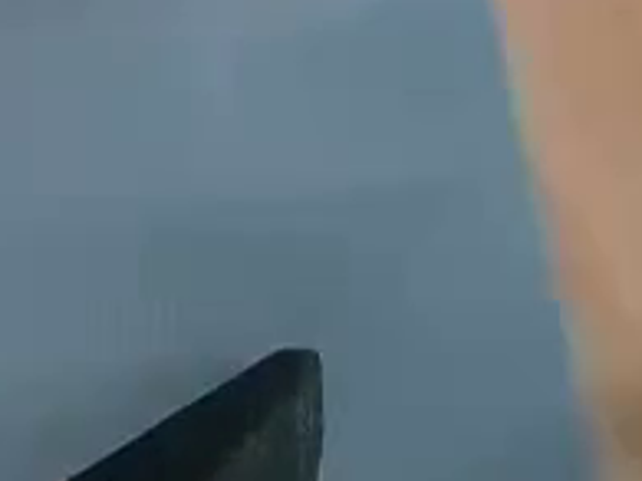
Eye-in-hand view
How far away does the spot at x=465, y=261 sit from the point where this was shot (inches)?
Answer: 4.5 inches
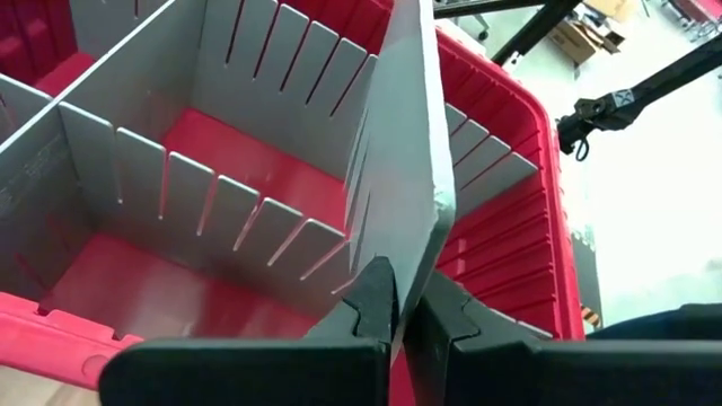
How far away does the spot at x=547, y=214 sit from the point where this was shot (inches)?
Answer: 13.5 inches
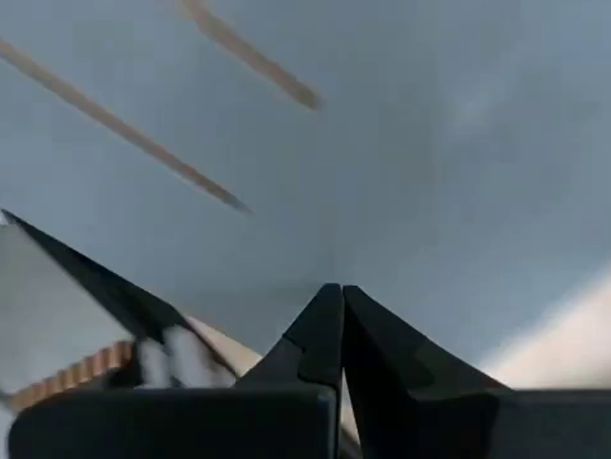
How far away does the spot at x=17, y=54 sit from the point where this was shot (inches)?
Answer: 3.7 inches
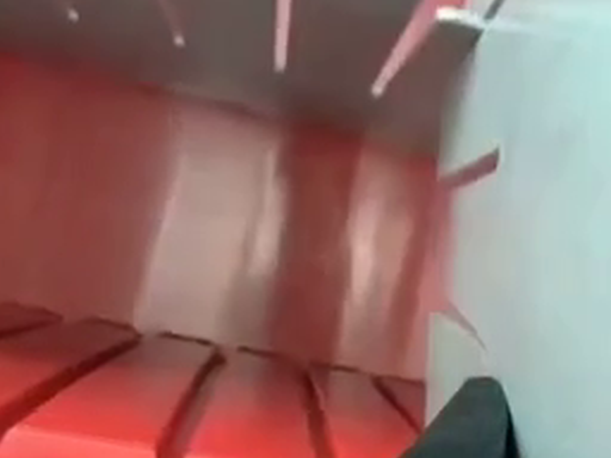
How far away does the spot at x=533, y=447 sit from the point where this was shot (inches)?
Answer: 3.1 inches
